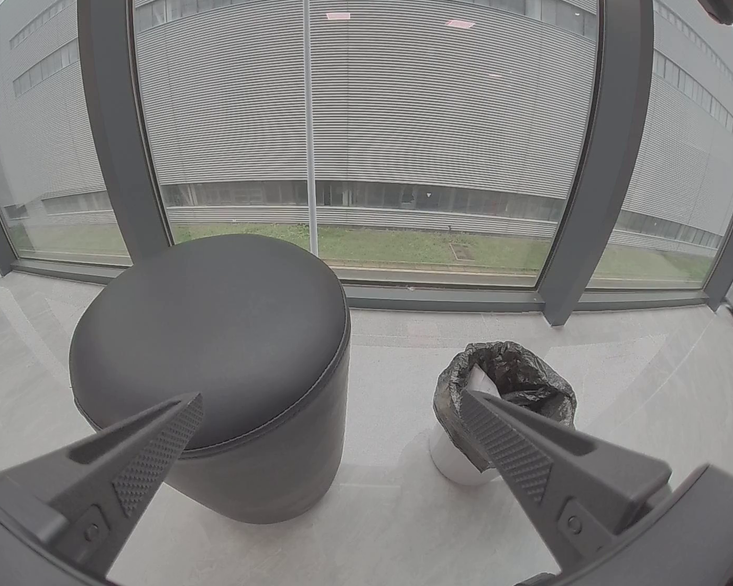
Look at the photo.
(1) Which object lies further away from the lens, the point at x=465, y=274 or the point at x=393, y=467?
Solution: the point at x=465, y=274
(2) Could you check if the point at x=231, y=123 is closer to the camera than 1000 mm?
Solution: yes
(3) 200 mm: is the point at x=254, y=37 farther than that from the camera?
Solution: yes
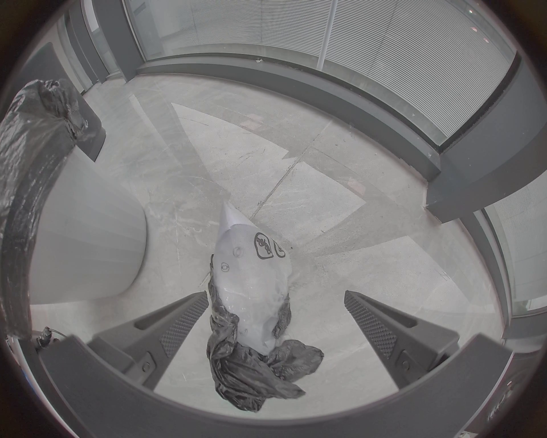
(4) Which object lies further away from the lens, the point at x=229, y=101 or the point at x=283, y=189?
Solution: the point at x=229, y=101
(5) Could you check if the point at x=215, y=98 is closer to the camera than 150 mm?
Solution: no
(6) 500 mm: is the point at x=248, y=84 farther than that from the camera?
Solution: no
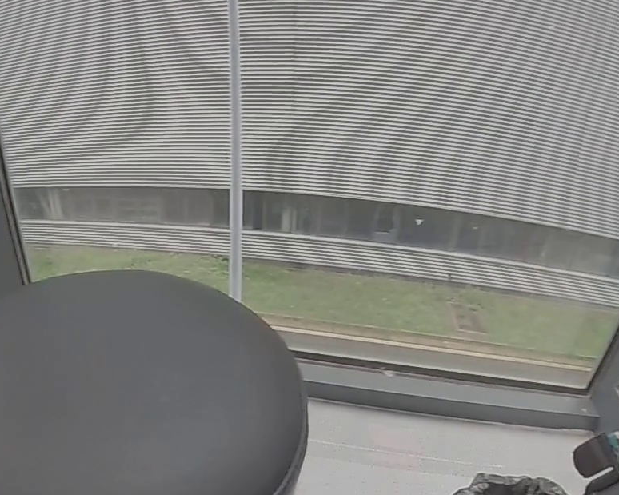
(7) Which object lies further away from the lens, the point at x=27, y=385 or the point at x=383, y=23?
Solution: the point at x=383, y=23
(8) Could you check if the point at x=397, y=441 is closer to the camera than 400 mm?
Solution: no
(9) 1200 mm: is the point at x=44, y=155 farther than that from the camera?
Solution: no
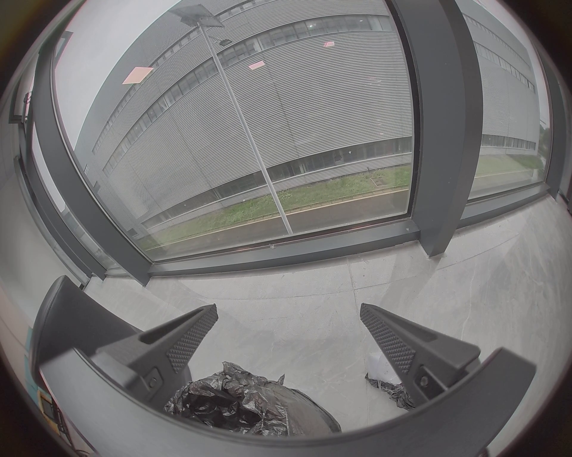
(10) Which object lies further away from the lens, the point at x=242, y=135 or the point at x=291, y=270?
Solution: the point at x=291, y=270
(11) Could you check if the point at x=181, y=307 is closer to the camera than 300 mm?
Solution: no
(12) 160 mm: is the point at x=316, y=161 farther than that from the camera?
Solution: yes
